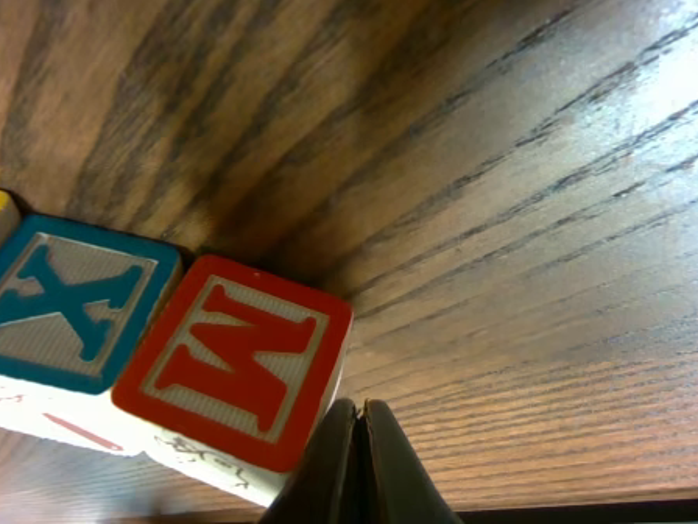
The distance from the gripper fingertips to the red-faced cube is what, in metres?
From the fingertips, the distance to the red-faced cube comes to 0.028 metres.
